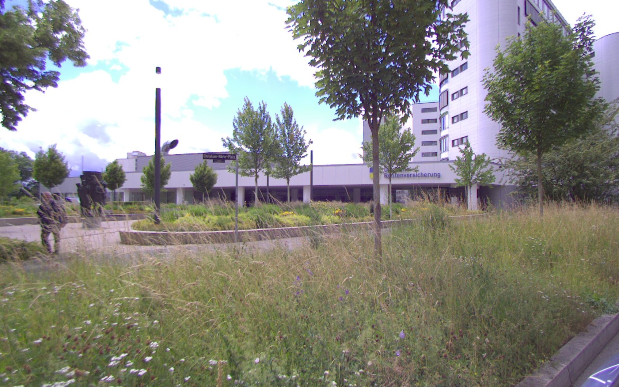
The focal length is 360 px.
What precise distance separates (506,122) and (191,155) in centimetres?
5662

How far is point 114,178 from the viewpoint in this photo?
36786 millimetres

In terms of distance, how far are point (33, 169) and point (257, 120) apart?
22993mm

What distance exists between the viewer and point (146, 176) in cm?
3444

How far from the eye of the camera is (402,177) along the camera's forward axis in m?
42.2

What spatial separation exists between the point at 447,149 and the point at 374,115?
51.8 meters

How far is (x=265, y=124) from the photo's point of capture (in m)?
20.4

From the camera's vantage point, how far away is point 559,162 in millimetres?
19009

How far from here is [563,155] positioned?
59.8ft

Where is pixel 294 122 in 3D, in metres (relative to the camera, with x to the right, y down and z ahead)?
(-0.98, -4.46, 23.68)

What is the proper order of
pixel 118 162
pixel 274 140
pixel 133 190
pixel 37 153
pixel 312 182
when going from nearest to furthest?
pixel 274 140 → pixel 37 153 → pixel 118 162 → pixel 312 182 → pixel 133 190

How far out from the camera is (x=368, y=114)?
5914 millimetres

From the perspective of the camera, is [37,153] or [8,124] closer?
[8,124]

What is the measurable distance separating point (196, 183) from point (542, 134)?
3704 centimetres

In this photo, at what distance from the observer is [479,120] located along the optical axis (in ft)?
154

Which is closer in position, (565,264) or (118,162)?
(565,264)

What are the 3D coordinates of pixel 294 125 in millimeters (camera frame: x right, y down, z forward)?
(-971, -4250, 23689)

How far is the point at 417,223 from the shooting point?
28.7ft

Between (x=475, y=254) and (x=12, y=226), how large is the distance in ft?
87.5

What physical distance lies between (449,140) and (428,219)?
48.1 meters

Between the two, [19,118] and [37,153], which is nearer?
[19,118]

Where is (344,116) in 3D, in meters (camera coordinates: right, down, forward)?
(0.61, -1.29, 6.38)

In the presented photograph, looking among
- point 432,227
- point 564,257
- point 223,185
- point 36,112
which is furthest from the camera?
point 223,185
